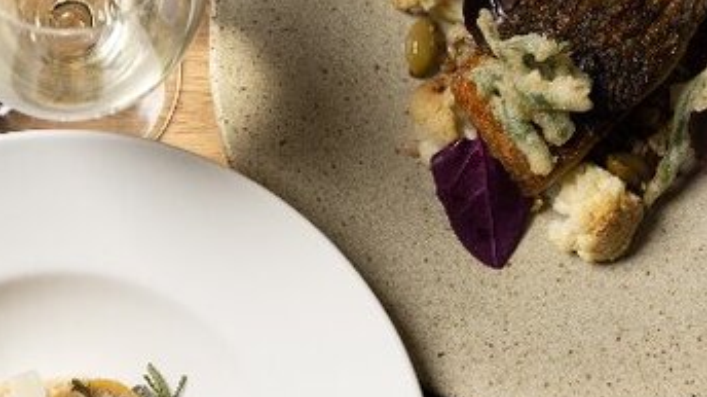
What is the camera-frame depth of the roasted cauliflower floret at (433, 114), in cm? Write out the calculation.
Edge pixels: (420, 82), (444, 148)
Real size parallel to the image plane ≈ 2.5 cm
Size in the image = √((444 − 420)² + (148 − 82)²) = 70 px
Focal length ≈ 2270 px
Distance = focal length × real size ÷ size in the image = 2270 × 2.5 ÷ 70 = 81.1 cm
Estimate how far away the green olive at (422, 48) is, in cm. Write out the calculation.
Edge pixels: (427, 16), (422, 80)
Real size parallel to the image plane ≈ 2.3 cm
Size in the image = √((427 − 422)² + (80 − 16)²) = 64 px
Distance = focal length × real size ÷ size in the image = 2270 × 2.3 ÷ 64 = 81.6 cm
